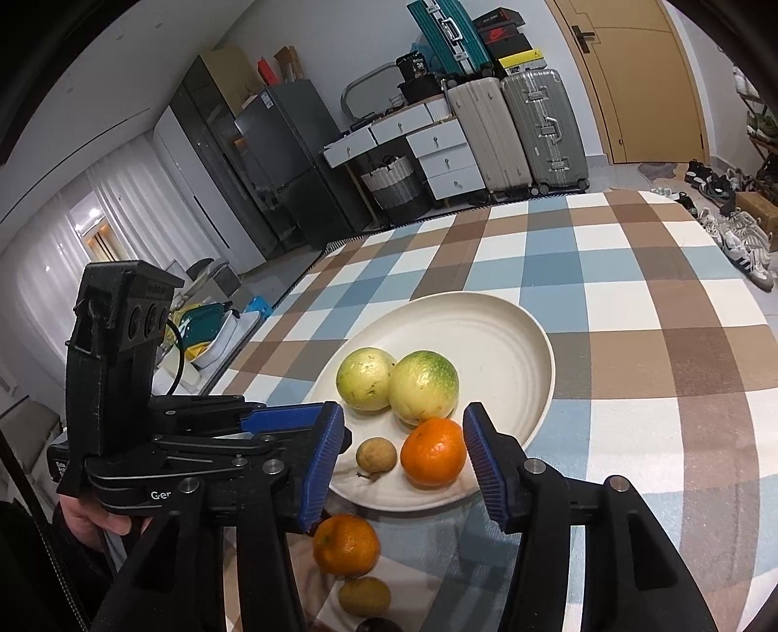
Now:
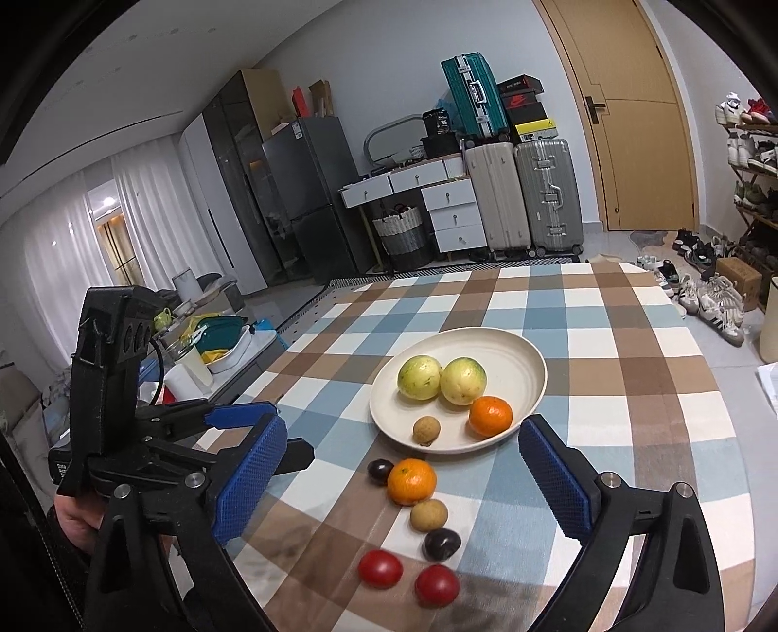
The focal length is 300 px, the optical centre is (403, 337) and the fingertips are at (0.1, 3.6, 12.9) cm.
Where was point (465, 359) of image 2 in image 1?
[423, 353]
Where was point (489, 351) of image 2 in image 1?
[472, 325]
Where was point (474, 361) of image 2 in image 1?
[437, 356]
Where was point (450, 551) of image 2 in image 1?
out of view
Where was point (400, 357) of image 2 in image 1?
[352, 342]
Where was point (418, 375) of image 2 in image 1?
[357, 381]
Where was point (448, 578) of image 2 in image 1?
out of view
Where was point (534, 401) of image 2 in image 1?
[539, 410]
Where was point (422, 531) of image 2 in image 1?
[359, 612]
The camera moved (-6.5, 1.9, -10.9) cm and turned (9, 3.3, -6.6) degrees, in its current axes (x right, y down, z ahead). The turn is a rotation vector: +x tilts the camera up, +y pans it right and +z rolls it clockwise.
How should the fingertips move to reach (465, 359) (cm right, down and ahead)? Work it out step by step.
Match in image 1: (423, 353)
Lens distortion: small
Without the rotation = (423, 353) rotated by (-9, -3.3, 6.6) degrees = (401, 402)
Parallax in x = 401 − 465 = -64 px
Pixels from centre = 401 − 403 = -2 px
Depth = (focal length × move right − pixels from centre × move ahead) ÷ parallax = (300 × (-6.5) − (-2) × (-10.9)) ÷ (-64) = (-1950 − 21.8) ÷ (-64) = -1971.8 ÷ (-64) = 30.8 cm
Right of the camera = (x − centre x) × depth ÷ focal length = (465 − 403) × 30.8 ÷ 300 = 6.4 cm
Down from the camera = (y − centre y) × depth ÷ focal length = (359 − 337) × 30.8 ÷ 300 = 2.3 cm
From the fingertips = (right, down, depth) − fingertips = (6.4, 2.3, 30.8) − (0.1, 3.6, 12.9) = (6.3, -1.3, 17.9) cm
Would the fingertips close on that exact spot? no
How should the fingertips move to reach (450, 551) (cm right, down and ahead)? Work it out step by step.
Match in image 1: out of view, so can't triangulate
Estimated depth ≈ 17.0 cm
Right of the camera ≈ 3.4 cm
Down from the camera ≈ 15.1 cm
From the fingertips = (right, down, depth) − fingertips = (3.4, 15.1, 17.0) − (0.1, 3.6, 12.9) = (3.3, 11.5, 4.1) cm
Would the fingertips close on that exact spot? no
